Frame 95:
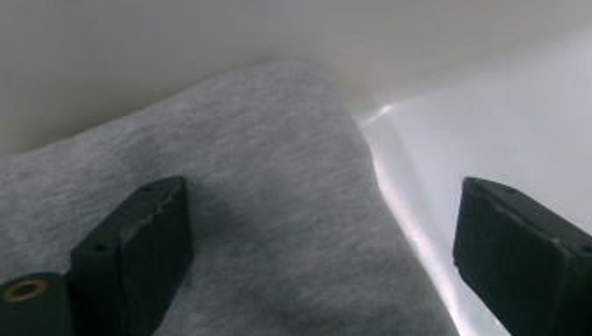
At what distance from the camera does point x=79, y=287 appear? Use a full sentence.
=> The distance from the camera to point x=79, y=287 comes out to 6.1 centimeters.
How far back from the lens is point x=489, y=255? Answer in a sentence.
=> Judging by eye, point x=489, y=255 is 8.5 centimeters from the camera.
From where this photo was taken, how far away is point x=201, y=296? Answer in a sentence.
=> Relative to the camera, point x=201, y=296 sits at a depth of 9.6 centimeters.
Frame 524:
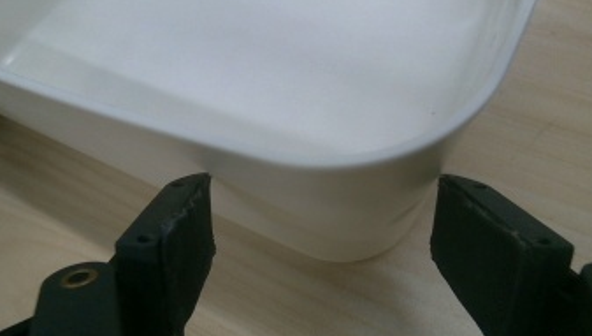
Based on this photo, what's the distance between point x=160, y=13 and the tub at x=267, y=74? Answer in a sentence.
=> The vector from point x=160, y=13 to the tub at x=267, y=74 has a length of 8.9 centimeters.
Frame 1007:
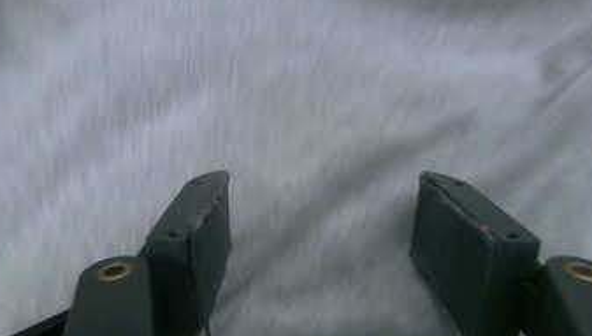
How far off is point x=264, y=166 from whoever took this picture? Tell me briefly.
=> In camera coordinates, point x=264, y=166 has a depth of 14.4 centimeters.
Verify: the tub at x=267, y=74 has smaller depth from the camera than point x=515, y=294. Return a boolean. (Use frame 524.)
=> False
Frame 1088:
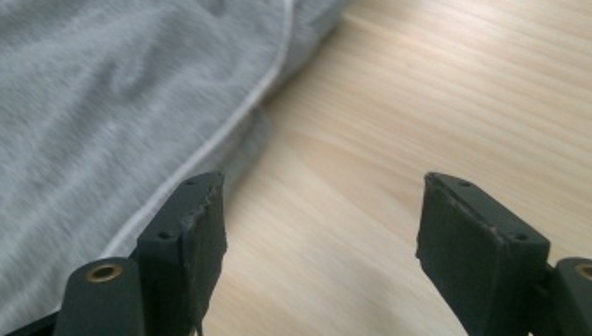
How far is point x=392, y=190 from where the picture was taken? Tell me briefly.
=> The picture puts point x=392, y=190 at a depth of 15.9 centimeters.
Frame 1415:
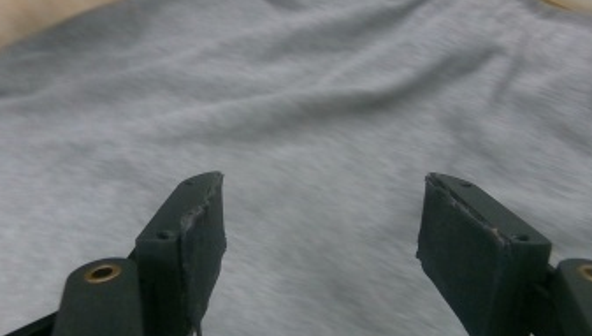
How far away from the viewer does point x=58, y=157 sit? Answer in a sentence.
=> From the viewpoint of this photo, point x=58, y=157 is 20.8 centimeters away.
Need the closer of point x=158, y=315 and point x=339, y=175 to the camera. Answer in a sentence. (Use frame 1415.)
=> The nearer to the camera, of point x=158, y=315 and point x=339, y=175, is point x=158, y=315.
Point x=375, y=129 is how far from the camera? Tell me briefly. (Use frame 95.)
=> In camera coordinates, point x=375, y=129 has a depth of 15.8 centimeters.
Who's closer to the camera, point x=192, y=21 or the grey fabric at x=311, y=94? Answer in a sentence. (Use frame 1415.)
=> Of point x=192, y=21 and the grey fabric at x=311, y=94, the shallower in depth is the grey fabric at x=311, y=94.
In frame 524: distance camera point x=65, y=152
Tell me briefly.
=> The camera sees point x=65, y=152 at a depth of 20.1 centimeters.
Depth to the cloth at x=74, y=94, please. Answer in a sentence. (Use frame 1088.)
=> Relative to the camera, the cloth at x=74, y=94 sits at a depth of 17.4 centimeters.
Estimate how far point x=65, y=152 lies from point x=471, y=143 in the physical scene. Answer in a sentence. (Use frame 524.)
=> A string stretched from point x=471, y=143 to point x=65, y=152 would measure 20.5 centimeters.
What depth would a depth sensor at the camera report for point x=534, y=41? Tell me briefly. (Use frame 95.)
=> Point x=534, y=41 sits 16.2 centimeters from the camera.
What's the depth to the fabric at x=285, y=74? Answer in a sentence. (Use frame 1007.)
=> The camera is separated from the fabric at x=285, y=74 by 16.2 centimeters.
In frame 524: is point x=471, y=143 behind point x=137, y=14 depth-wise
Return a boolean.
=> False
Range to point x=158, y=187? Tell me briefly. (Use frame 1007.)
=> The range from the camera to point x=158, y=187 is 14.1 centimeters.
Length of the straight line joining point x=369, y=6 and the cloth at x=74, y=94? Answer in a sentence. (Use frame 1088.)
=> Between point x=369, y=6 and the cloth at x=74, y=94, the distance is 15.8 centimeters.
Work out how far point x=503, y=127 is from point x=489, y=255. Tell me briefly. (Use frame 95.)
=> As the crow flies, point x=503, y=127 to point x=489, y=255 is 8.8 centimeters.
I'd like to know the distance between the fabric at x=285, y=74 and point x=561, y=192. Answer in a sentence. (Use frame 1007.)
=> The fabric at x=285, y=74 and point x=561, y=192 sit about 11.3 centimeters from each other.
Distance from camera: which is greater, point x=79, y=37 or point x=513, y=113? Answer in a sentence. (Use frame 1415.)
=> Checking point x=79, y=37 against point x=513, y=113, the farther from the camera turns out to be point x=79, y=37.
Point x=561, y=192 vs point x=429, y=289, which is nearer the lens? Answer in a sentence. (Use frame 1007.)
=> Out of point x=561, y=192 and point x=429, y=289, closest to the camera is point x=429, y=289.
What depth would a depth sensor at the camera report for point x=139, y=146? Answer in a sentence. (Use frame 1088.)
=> Relative to the camera, point x=139, y=146 sits at a depth of 16.4 centimeters.
